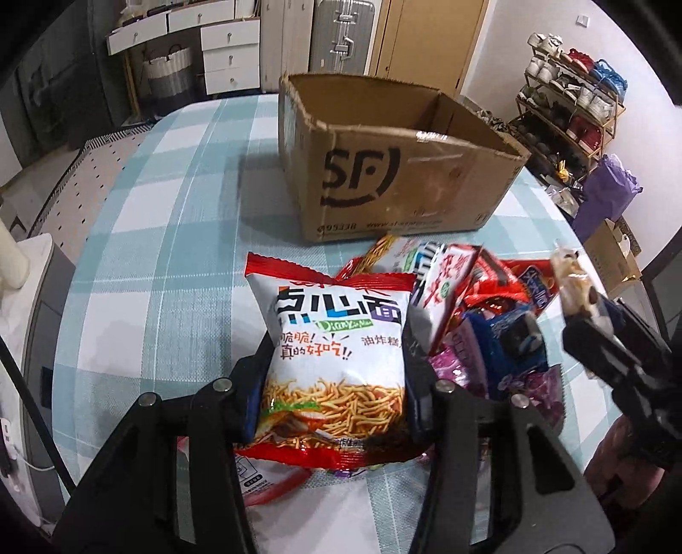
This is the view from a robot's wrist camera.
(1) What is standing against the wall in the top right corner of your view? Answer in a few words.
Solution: A rack full of shoes
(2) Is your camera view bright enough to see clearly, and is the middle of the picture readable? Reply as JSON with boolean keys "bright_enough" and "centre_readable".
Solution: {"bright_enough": true, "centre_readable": true}
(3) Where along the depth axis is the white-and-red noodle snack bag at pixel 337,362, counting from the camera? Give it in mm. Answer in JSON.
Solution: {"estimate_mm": 79}
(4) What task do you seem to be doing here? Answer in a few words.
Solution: Picking up packaged snacks
